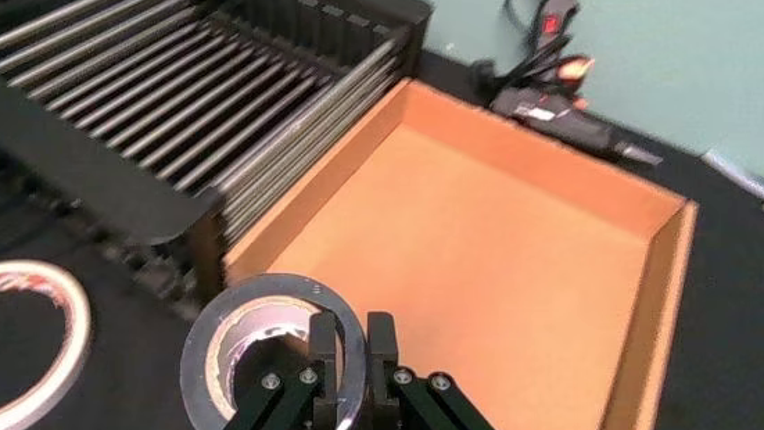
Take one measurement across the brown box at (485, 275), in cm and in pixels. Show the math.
Physical span ≈ 20.3 cm
Endpoints: (292, 188), (666, 358)
Span in the image = sqrt((666 - 292)^2 + (358 - 188)^2) = 411 px
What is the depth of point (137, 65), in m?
0.443
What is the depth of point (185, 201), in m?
0.237
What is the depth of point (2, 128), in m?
0.265
